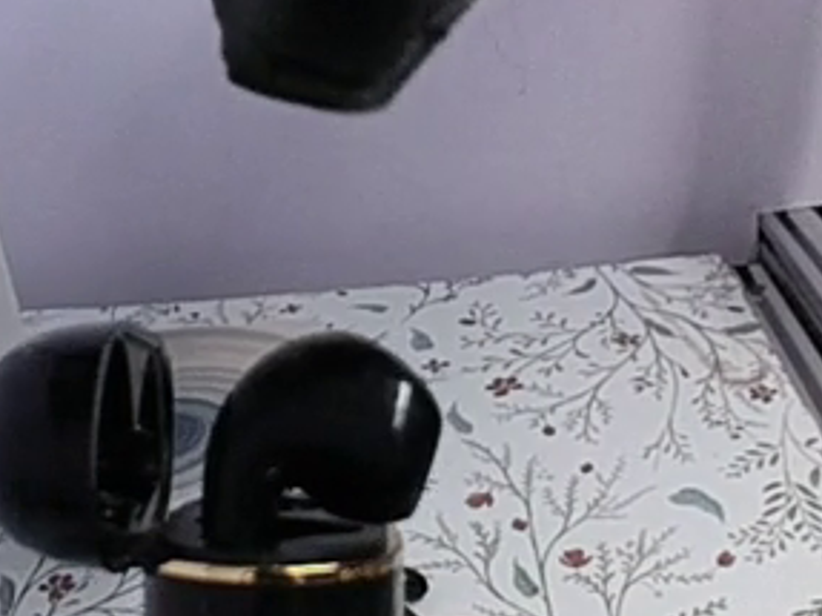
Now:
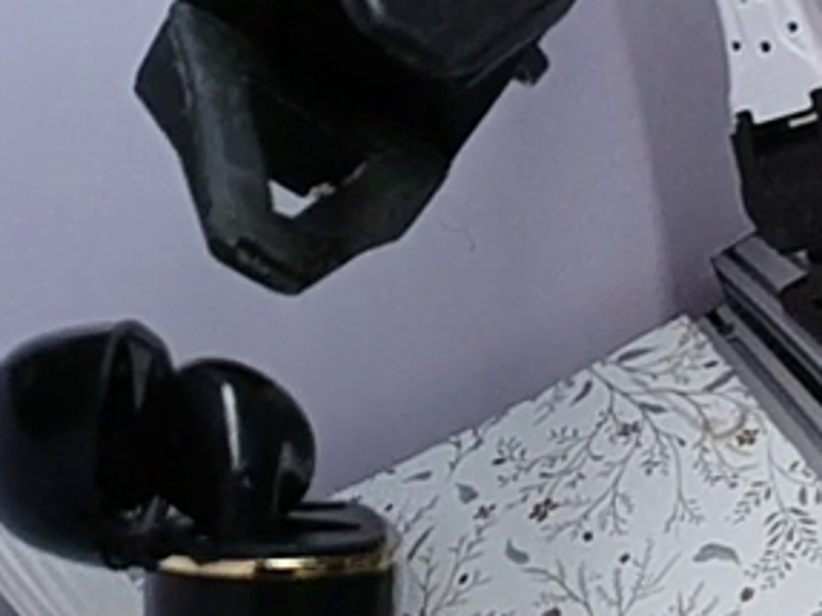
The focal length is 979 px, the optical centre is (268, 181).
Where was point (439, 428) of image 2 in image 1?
[410, 269]
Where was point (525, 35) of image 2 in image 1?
moved
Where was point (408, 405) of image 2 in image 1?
[385, 234]
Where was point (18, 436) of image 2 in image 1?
on the gripper
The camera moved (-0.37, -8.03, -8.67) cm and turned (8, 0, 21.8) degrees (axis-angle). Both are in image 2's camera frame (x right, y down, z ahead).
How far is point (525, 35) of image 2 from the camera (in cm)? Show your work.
Match in image 1: it moved, so can't triangulate
Depth by eye ≈ 14.5 cm
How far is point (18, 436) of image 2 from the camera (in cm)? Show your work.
Match in image 1: it moves with the camera, so can't triangulate
Depth by eye ≈ 7.5 cm
